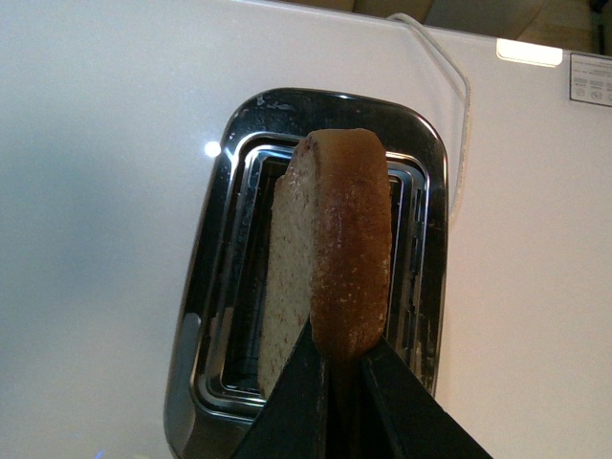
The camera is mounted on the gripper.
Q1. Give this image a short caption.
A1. Bread above a shiny metal tray

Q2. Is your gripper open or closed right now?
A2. Closed, apparently on the bread

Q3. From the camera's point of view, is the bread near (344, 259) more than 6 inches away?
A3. no

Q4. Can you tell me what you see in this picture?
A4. A piece of bread with a brown crust is at the tips of a black gripper, above a shiny rectangular metal tray on a white surface with a thin pale cord nearby.

